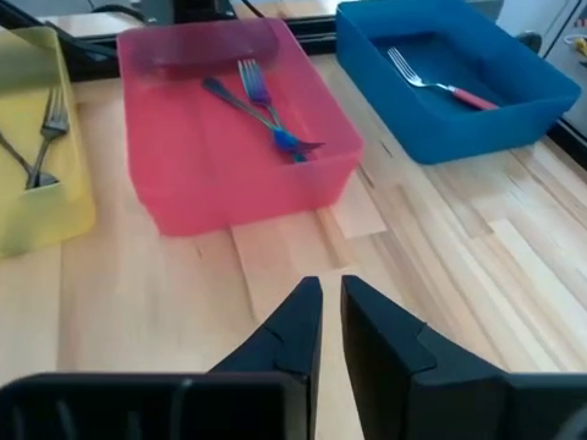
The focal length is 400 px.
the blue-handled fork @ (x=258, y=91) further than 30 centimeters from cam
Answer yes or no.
Yes.

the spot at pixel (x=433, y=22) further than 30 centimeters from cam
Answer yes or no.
Yes.

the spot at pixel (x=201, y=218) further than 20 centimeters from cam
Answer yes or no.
Yes.

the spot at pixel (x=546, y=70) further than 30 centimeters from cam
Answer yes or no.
Yes.

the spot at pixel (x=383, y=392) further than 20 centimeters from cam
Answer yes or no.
No.

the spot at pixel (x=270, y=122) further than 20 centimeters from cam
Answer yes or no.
Yes.

